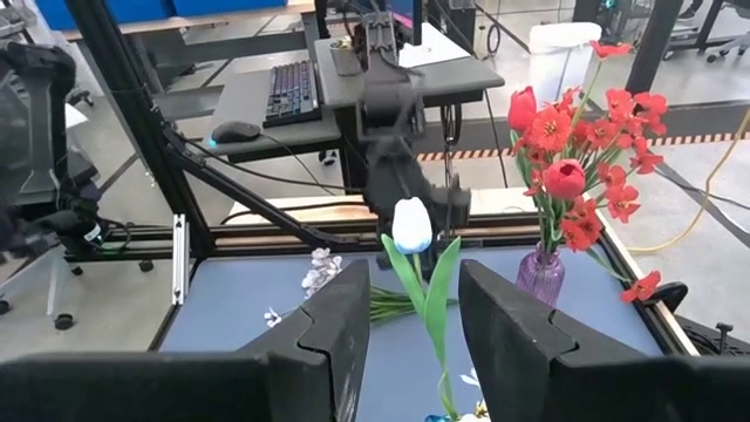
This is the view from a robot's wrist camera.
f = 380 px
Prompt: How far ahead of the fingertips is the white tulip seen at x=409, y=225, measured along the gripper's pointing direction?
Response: 28.2 cm

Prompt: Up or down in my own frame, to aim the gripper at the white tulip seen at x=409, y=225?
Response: down

